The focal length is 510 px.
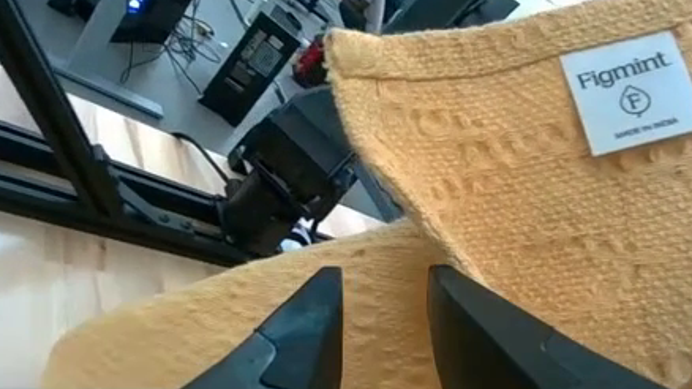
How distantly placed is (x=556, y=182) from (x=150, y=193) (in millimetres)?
371

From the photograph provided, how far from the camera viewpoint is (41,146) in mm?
359

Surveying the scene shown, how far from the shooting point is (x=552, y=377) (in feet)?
0.20

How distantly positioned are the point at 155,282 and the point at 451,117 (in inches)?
12.52

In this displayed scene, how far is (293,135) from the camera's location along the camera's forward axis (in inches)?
16.18

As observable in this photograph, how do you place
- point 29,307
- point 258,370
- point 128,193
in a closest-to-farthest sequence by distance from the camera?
point 258,370 < point 29,307 < point 128,193

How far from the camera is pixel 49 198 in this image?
34.5 cm

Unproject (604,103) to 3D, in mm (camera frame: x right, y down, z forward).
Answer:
(66, -23, 133)

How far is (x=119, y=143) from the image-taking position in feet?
1.58

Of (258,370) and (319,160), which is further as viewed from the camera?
(319,160)

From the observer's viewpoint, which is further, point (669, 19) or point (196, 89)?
point (196, 89)

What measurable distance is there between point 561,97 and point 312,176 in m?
0.29

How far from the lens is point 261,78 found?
7.835 feet

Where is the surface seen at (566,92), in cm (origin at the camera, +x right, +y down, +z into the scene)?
(5.7, -2.6, 13.4)

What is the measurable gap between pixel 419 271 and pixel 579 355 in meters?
0.06

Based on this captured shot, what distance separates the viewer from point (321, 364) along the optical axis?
7.1cm

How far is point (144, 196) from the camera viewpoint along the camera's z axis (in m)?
0.43

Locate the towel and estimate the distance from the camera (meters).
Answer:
[539,239], 0.129 meters
